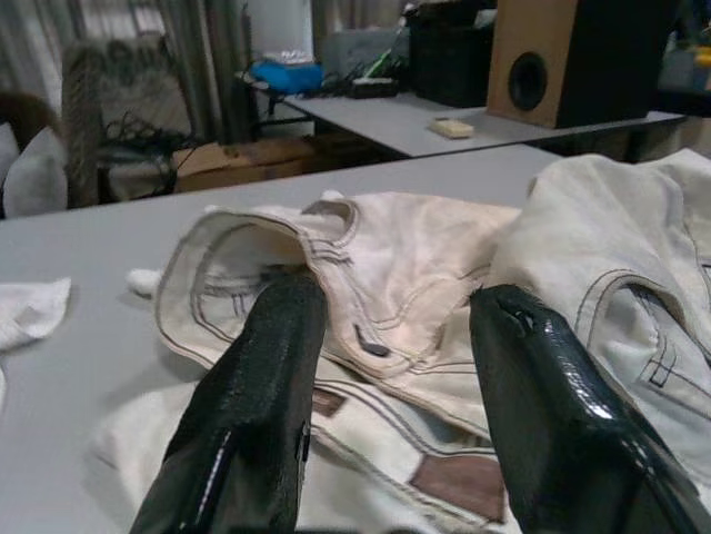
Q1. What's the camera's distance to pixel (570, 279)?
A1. roughly 20.9 centimetres

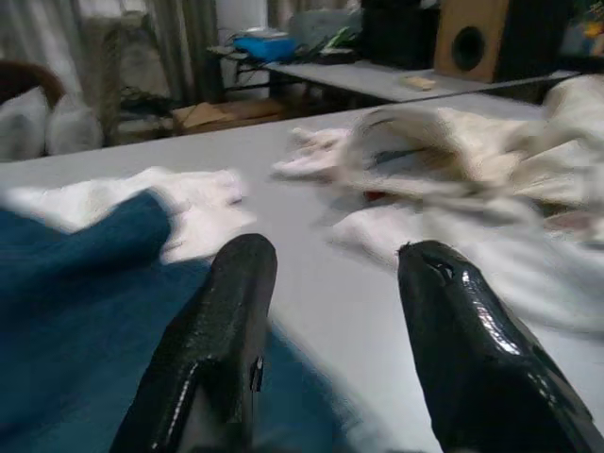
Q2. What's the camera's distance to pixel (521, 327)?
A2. roughly 6.4 centimetres

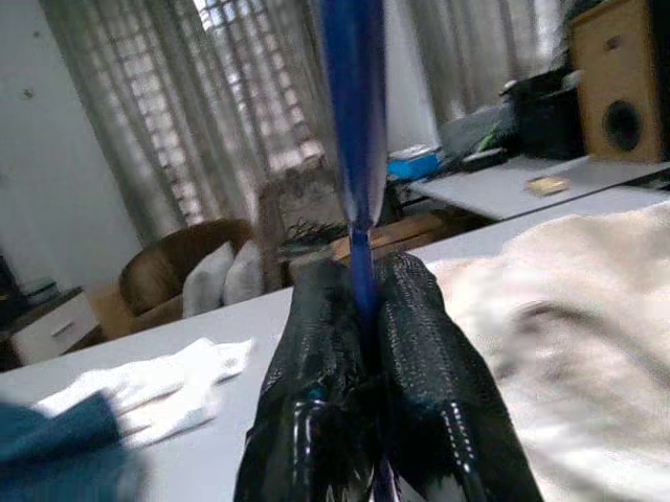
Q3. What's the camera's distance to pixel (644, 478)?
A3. roughly 20.7 centimetres

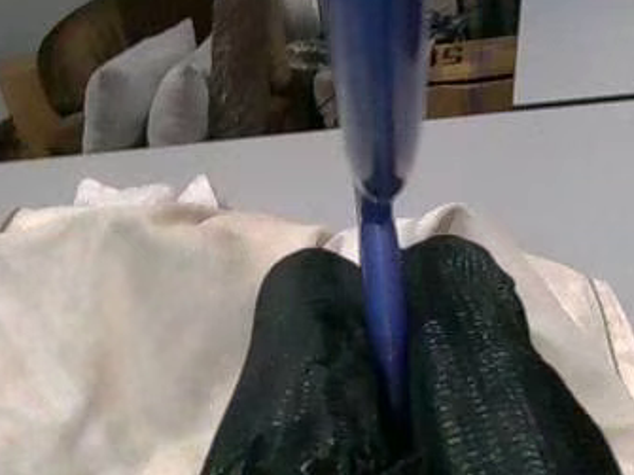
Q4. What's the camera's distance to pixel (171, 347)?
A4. roughly 27.2 centimetres

